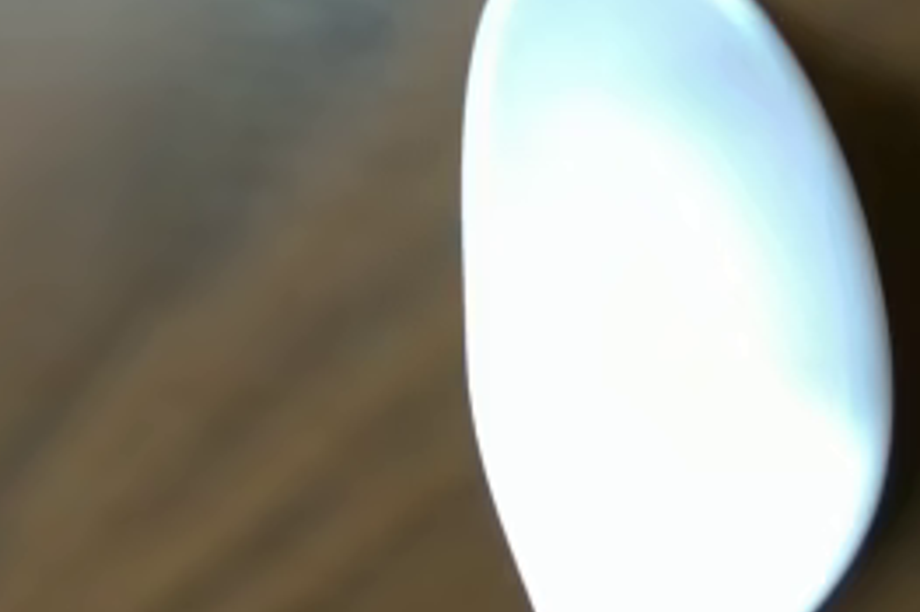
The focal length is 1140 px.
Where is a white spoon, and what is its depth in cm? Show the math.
Location: (666, 253)
Edges: (481, 443), (889, 412)
Apparent size = sqrt((889 - 481)^2 + (443 - 412)^2) = 409 px
Real size: about 3.2 cm
Distance = focal length * real size / apparent size = 1140 * 3.2 / 409 = 8.9 cm
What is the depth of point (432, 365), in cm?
9.0
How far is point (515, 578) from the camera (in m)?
0.10
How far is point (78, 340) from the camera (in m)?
0.09
